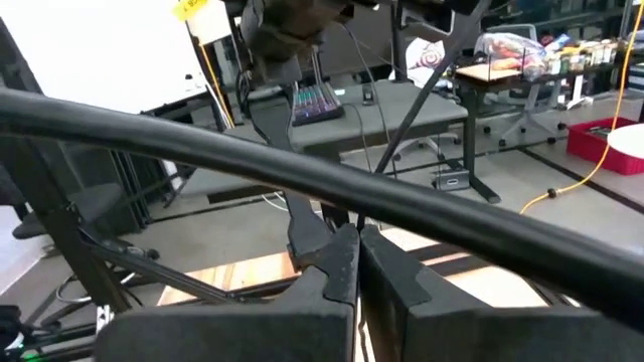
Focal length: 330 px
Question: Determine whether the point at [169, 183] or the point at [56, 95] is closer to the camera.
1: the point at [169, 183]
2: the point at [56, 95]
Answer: 2

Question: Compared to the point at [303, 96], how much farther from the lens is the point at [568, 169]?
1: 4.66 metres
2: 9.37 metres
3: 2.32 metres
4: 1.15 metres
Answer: 4

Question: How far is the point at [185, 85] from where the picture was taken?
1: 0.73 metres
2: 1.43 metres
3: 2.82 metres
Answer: 3

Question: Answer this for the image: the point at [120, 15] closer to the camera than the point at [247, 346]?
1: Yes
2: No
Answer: 2

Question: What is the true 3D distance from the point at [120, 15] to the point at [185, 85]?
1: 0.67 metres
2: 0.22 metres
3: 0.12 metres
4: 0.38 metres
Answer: 1

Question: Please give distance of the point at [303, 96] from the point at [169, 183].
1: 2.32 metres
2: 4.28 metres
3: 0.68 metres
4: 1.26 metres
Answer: 1

